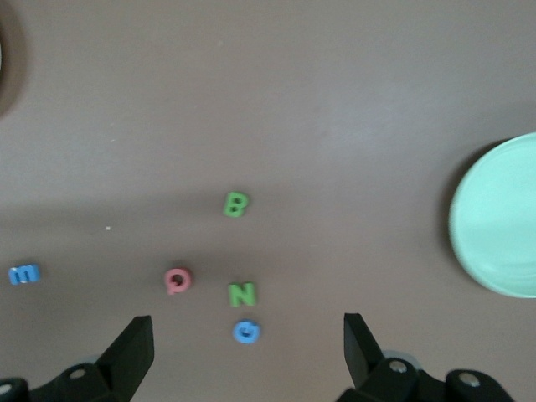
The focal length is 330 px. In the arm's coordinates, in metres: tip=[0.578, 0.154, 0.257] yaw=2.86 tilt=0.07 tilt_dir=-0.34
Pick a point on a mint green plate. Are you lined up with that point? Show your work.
Mint green plate: at (492, 225)
Spot straight below the gripper: (274, 225)
Error right in the picture ≈ 0.274 m
Error up in the picture ≈ -0.001 m
Picture right, in the arm's axes = (cos(yaw), sin(yaw)) = (cos(2.86), sin(2.86)) = (-0.961, 0.278)
Picture up, in the arm's axes = (-sin(yaw), cos(yaw)) = (-0.278, -0.961)
Move = error right × picture right + error up × picture up = 0.274 × (-0.961, 0.278) + (-0.001) × (-0.278, -0.961) = (-0.263, 0.077) m
Goal = tip + move = (0.578, 0.154) + (-0.263, 0.077) = (0.315, 0.231) m
Distance to move = √((-0.263)² + 0.077²) = 0.274 m
Lined up (within 0.02 m)? 0.274 ≥ 0.02, so no
